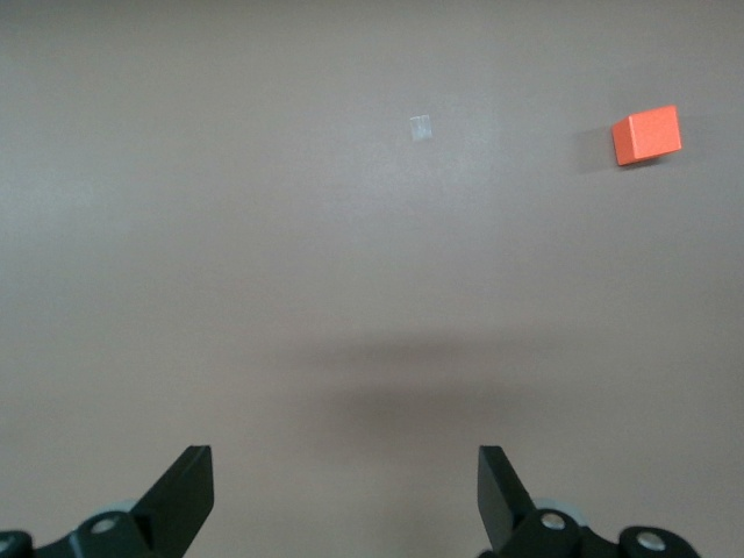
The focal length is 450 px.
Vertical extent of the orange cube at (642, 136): 0.03 m
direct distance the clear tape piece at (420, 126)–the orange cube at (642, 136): 0.25 m
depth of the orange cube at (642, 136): 0.50 m
